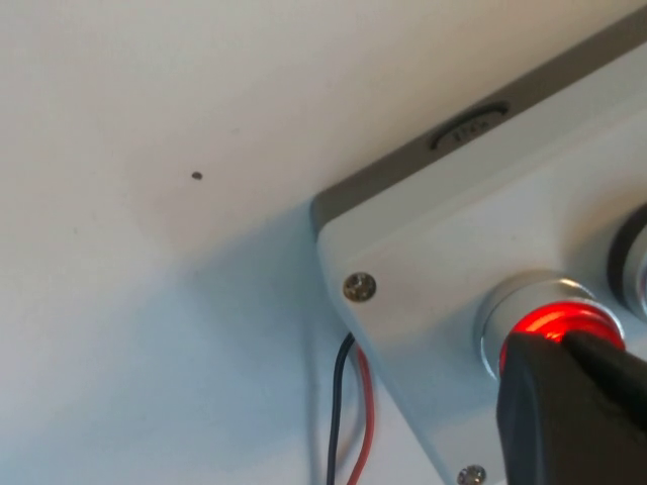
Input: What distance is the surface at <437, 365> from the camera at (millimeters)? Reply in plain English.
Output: The surface at <437, 365> appears at a camera distance of 131 millimeters.
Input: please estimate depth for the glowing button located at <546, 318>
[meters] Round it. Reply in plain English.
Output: The glowing button located at <546, 318> has a depth from the camera of 0.12 meters.
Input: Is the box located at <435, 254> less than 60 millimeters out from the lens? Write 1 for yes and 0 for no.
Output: 0
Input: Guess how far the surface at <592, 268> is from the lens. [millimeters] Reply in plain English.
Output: The surface at <592, 268> has a depth from the camera of 126 millimeters.
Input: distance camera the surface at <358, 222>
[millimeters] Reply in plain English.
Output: The surface at <358, 222> has a depth from the camera of 133 millimeters.
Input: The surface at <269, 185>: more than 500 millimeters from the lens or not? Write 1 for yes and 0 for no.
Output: 0
